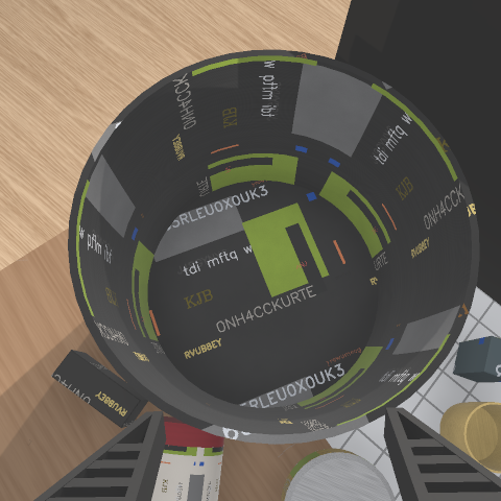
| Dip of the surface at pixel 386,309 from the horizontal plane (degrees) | 86 |
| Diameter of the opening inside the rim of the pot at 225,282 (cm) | 21.3 |
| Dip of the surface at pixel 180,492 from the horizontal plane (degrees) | 10 |
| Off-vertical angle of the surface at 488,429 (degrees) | 90 |
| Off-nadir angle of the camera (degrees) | 15 |
